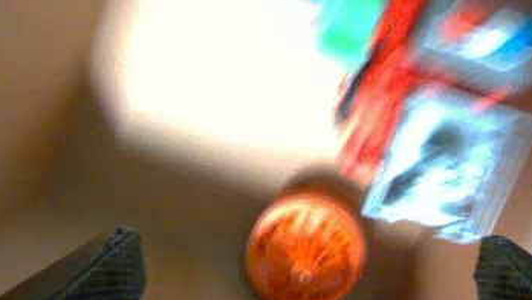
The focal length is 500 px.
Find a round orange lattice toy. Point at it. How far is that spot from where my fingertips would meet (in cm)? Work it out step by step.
Where the fingertips would meet: pixel (304, 272), depth ≈ 9.5 cm
Round orange lattice toy: pixel (304, 251), depth ≈ 21.0 cm
Forward = object depth - fingertip depth = 21.0 - 9.5 = 11.5 cm
Right of the fingertips ≈ 0.0 cm
Down from the fingertips ≈ 3.4 cm
Distance = √(forward² + right² + down²) = √(11.5² + 0.0² + 3.4²) = 12.0 cm
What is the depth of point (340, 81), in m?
0.23
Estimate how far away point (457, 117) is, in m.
0.16
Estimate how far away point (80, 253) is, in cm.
8.4
